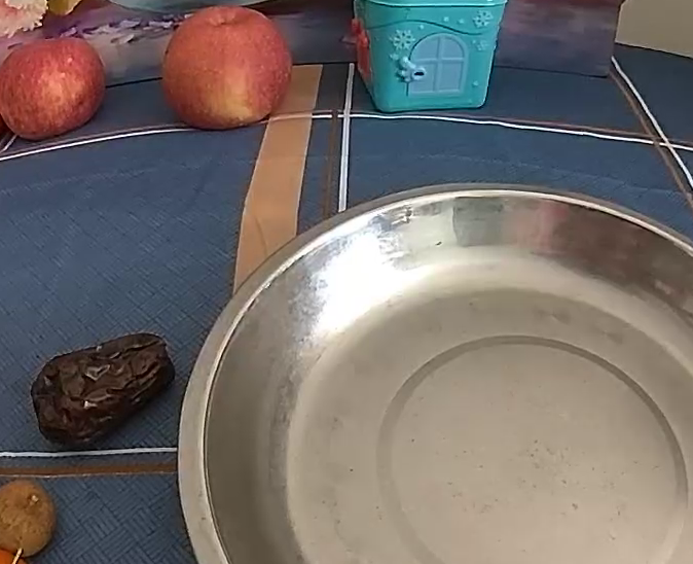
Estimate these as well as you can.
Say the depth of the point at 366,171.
It's 31.8 centimeters away.
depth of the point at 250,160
Close to 33.2 centimeters.
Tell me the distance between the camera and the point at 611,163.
It's roughly 33.7 centimeters from the lens.
